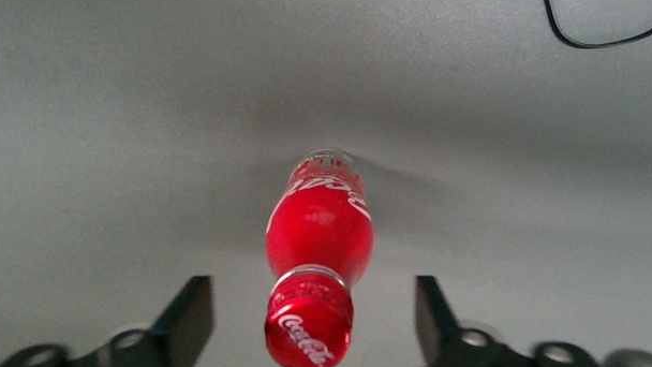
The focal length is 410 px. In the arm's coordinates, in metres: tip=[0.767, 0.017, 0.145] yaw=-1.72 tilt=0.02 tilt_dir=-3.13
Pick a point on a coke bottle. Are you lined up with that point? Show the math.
Coke bottle: at (320, 223)
Going straight down, the gripper lands at: (308, 289)
Offset right in the picture ≈ 0.004 m
Offset up in the picture ≈ 0.021 m
Picture right, in the arm's axes = (cos(yaw), sin(yaw)) = (cos(-1.72), sin(-1.72)) = (-0.149, -0.989)
Picture up, in the arm's axes = (-sin(yaw), cos(yaw)) = (0.989, -0.149)
Move = offset right * picture right + offset up * picture up = 0.004 * (-0.149, -0.989) + 0.021 * (0.989, -0.149) = (0.020, -0.007) m
Goal = tip + move = (0.767, 0.017) + (0.020, -0.007) = (0.787, 0.010) m
Distance to move = sqrt(0.020^2 + (-0.007)^2) = 0.021 m
Lined up (within 0.02 m)? 0.021 >= 0.02, so no
